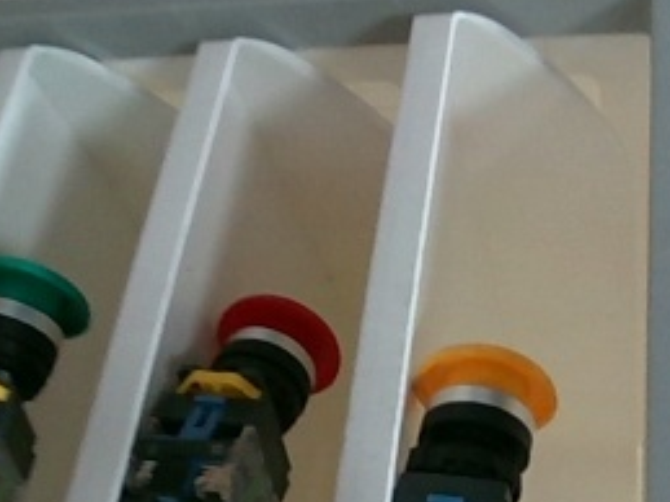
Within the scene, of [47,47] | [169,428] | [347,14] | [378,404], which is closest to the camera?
[378,404]

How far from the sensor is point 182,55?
1.047 feet

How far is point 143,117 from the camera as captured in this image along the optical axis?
341 millimetres

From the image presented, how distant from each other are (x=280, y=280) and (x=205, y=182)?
2.54 inches

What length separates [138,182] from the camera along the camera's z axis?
36.1cm

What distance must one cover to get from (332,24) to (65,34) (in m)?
0.09

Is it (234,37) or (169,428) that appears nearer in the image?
(169,428)

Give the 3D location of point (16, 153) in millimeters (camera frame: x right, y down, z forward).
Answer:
(-96, -29, 319)

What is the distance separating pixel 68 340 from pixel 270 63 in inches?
4.01

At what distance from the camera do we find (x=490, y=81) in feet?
0.94

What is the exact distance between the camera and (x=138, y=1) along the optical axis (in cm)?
31.2

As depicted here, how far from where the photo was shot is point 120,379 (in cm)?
25.0

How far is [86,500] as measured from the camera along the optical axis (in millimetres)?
233

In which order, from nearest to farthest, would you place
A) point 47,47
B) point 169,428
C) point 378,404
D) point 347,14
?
point 378,404 → point 169,428 → point 347,14 → point 47,47

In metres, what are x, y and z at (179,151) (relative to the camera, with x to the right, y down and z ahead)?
(-0.042, -0.027, 0.285)

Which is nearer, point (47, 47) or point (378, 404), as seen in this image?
point (378, 404)

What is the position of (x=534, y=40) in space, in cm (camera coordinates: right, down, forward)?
(5.8, -6.0, 28.9)

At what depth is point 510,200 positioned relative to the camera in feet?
1.01

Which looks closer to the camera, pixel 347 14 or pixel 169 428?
pixel 169 428

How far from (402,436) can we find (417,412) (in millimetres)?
19

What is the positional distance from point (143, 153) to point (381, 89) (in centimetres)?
9.0

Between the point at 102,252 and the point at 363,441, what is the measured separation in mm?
156

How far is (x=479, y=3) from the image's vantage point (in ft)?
0.93
